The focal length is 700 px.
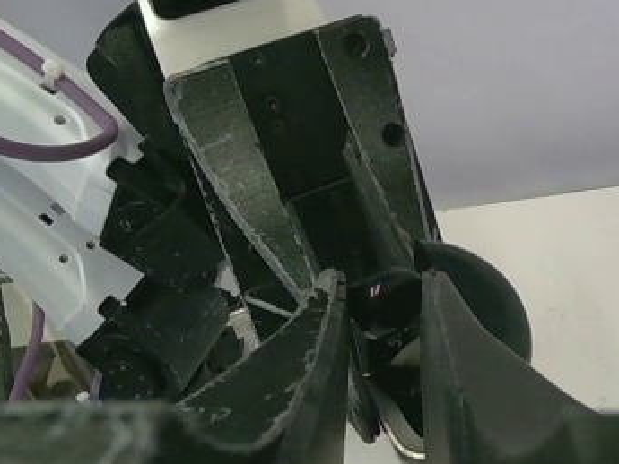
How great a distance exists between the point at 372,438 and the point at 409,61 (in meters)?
0.574

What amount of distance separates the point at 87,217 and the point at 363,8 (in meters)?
0.392

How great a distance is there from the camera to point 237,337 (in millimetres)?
573

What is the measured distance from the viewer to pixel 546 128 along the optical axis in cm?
73.5

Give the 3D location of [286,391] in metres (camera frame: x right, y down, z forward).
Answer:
(-0.003, 0.019, 0.086)

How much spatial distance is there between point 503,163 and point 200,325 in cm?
43.6

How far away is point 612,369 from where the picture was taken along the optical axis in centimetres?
50.4

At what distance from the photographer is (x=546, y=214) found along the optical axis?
665mm

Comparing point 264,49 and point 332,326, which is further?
point 264,49

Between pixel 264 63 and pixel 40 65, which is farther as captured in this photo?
pixel 40 65

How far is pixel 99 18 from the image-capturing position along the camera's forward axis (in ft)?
2.256

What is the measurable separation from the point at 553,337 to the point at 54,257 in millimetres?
367

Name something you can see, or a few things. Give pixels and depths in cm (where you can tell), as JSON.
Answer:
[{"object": "earbud", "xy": [397, 294], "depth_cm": 14.1}, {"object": "lid", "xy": [485, 300]}]

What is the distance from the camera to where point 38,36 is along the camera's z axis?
2.302ft

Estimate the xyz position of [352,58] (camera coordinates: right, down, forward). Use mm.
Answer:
(14, -55, 219)

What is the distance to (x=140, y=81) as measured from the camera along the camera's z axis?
31.0 centimetres

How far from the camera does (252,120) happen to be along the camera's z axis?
21.5cm

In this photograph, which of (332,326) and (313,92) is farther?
(313,92)
